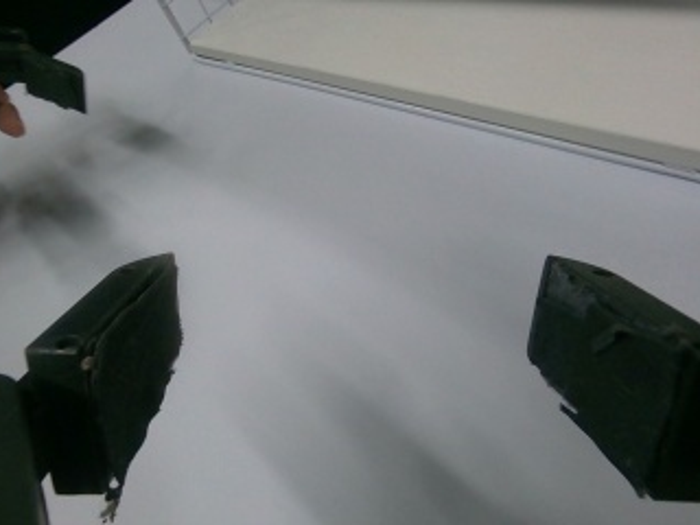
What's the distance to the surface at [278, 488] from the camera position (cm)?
I'd say 15.4 cm.
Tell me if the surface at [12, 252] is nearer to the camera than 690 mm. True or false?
True
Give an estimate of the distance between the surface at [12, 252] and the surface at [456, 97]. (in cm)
About 27.8 cm.
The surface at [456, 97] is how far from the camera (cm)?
Around 22.7 cm.
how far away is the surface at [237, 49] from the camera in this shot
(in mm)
I'd say 327 mm.
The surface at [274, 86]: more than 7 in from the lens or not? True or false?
True
